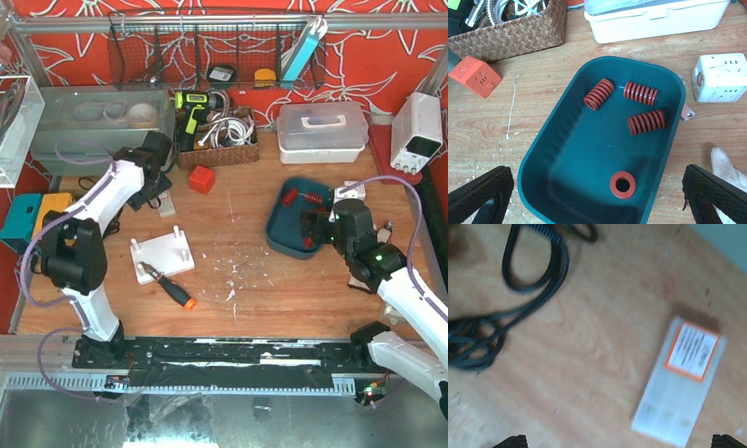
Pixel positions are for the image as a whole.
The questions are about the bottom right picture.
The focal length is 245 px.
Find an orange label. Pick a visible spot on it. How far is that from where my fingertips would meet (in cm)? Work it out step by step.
Where the fingertips would meet: at (618, 447), depth: about 9.5 cm
Orange label: at (692, 350), depth: about 19.6 cm
Ahead = object depth - fingertip depth = 19.6 - 9.5 = 10.1 cm
Right of the fingertips: about 6.0 cm
Down from the fingertips: about -4.2 cm
Straight-line distance = sqrt(ahead^2 + right^2 + down^2) = sqrt(10.1^2 + 6.0^2 + (-4.2)^2) = 12.5 cm
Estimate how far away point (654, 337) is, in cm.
21.3
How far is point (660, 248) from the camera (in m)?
0.213
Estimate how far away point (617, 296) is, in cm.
21.2
